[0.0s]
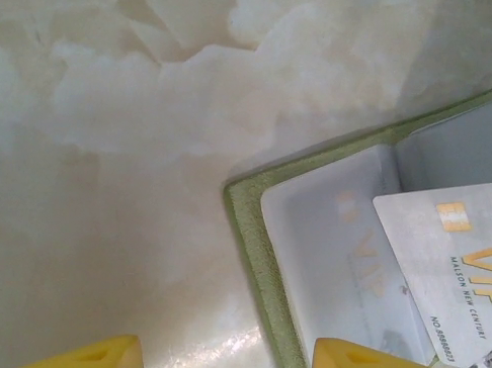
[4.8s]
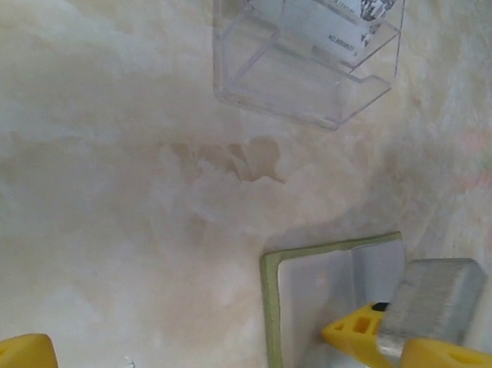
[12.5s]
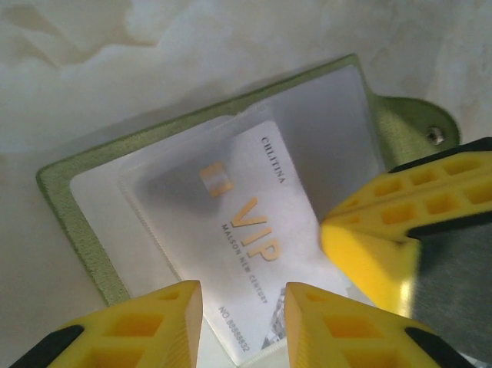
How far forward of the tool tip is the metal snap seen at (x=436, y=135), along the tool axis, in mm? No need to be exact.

Something like 110 mm.

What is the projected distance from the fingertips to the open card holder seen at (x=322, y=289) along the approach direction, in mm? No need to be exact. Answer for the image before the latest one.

It's 131 mm.

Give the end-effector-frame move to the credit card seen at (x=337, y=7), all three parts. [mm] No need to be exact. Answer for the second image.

62 mm right, 78 mm up and 184 mm forward to reach the credit card seen at (x=337, y=7).

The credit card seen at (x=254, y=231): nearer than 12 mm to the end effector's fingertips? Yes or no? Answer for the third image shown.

no

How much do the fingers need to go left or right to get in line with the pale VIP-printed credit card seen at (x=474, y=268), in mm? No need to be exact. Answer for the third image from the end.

That's 83 mm right.

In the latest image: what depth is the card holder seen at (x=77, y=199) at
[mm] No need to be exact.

Around 104 mm.

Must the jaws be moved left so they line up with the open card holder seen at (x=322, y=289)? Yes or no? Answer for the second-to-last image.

no

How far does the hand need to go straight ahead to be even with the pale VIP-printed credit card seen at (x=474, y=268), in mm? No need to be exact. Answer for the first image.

Estimated 42 mm.

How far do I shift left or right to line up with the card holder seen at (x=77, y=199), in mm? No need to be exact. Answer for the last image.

57 mm left, roughly.

